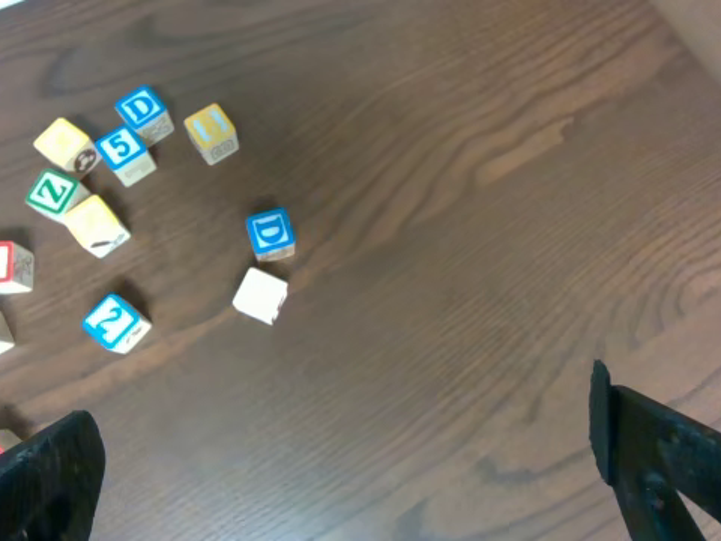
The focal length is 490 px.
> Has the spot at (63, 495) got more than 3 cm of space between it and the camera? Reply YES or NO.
YES
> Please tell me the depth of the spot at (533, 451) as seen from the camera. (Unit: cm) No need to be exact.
Estimated at 38 cm.
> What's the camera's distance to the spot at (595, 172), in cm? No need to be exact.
Somewhere near 45 cm.
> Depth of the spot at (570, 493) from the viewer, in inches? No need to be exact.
Depth: 15 in.
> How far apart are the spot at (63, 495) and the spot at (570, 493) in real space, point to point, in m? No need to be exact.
Looks like 0.38 m.
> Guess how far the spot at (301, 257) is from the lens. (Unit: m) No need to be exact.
Maybe 0.40 m.
